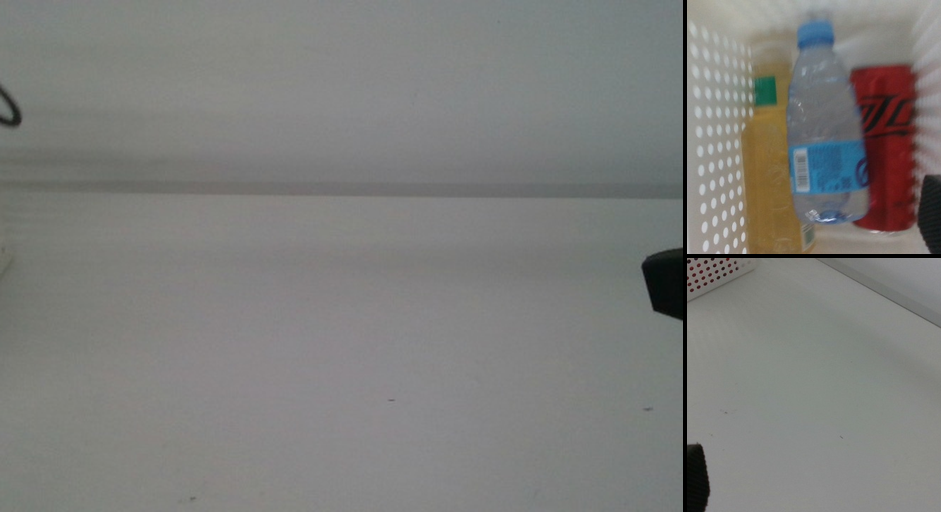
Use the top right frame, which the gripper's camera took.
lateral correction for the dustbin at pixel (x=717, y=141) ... Left 2.2 in.
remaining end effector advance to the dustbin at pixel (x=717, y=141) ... 5.9 in.
